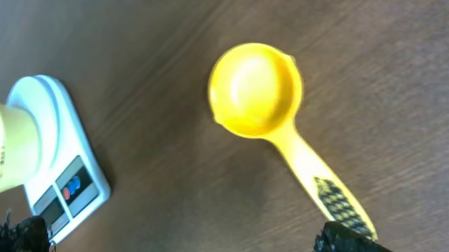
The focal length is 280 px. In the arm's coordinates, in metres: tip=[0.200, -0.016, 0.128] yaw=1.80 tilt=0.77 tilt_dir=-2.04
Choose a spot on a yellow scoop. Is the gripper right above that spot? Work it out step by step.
Yellow scoop: pixel (255, 78)
Going straight down, the gripper lands at: (300, 182)
Error right in the image ≈ -0.026 m
Error up in the image ≈ 0.077 m
Image right, in the arm's axes = (cos(yaw), sin(yaw)) = (cos(1.80), sin(1.80)) = (-0.227, 0.974)
Image up, in the arm's axes = (-sin(yaw), cos(yaw)) = (-0.974, -0.227)
Move = error right × image right + error up × image up = -0.026 × (-0.227, 0.974) + 0.077 × (-0.974, -0.227) = (-0.069, -0.043) m
Goal = tip + move = (0.200, -0.016) + (-0.069, -0.043) = (0.131, -0.059) m
Distance to move = √((-0.069)² + (-0.043)²) = 0.081 m
Lined up (within 0.02 m)? 0.081 ≥ 0.02, so no
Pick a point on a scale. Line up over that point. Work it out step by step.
Scale: pixel (67, 190)
Going straight down, the gripper lands at: (300, 182)
Error right in the image ≈ -0.274 m
Error up in the image ≈ -0.034 m
Image right, in the arm's axes = (cos(yaw), sin(yaw)) = (cos(1.80), sin(1.80)) = (-0.227, 0.974)
Image up, in the arm's axes = (-sin(yaw), cos(yaw)) = (-0.974, -0.227)
Move = error right × image right + error up × image up = -0.274 × (-0.227, 0.974) + (-0.034) × (-0.974, -0.227) = (0.095, -0.259) m
Goal = tip + move = (0.200, -0.016) + (0.095, -0.259) = (0.295, -0.275) m
Distance to move = √(0.095² + (-0.259)²) = 0.276 m
Lined up to begin with (within 0.02 m)? 0.276 ≥ 0.02, so no
